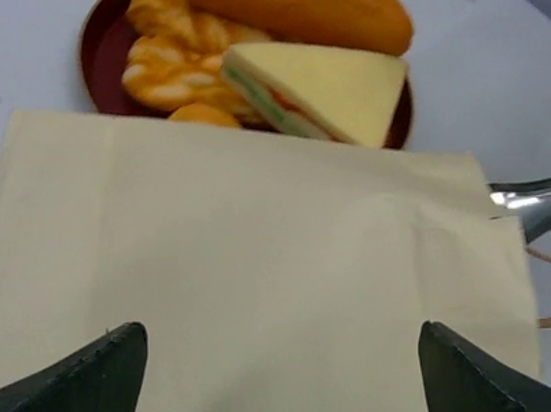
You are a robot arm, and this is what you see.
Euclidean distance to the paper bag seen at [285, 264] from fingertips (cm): 11.7
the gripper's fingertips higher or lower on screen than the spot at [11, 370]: higher
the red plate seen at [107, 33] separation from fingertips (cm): 41.9
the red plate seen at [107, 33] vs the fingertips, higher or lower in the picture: higher
